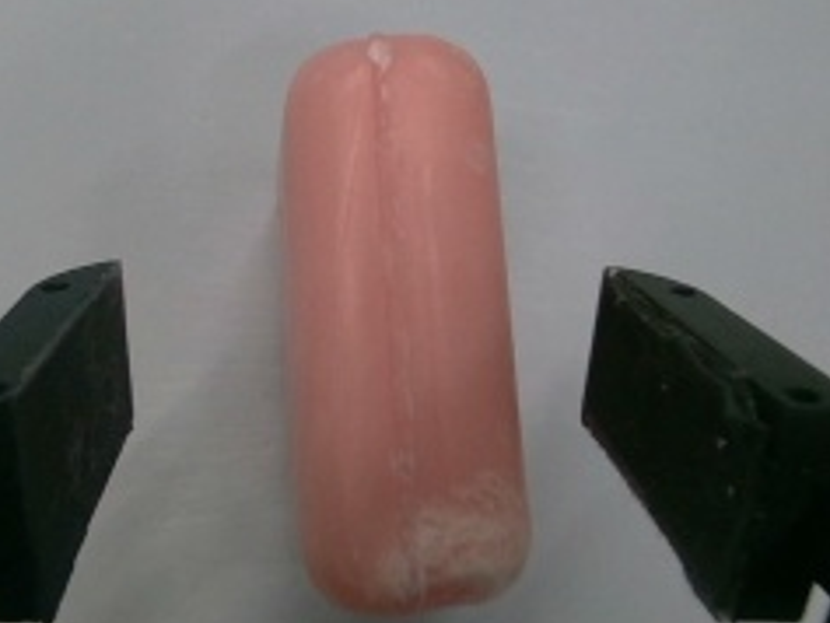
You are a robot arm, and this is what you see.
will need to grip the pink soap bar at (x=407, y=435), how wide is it approximately 1 in
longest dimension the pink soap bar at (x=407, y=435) approximately 3 in
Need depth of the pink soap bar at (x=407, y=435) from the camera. approximately 4 in
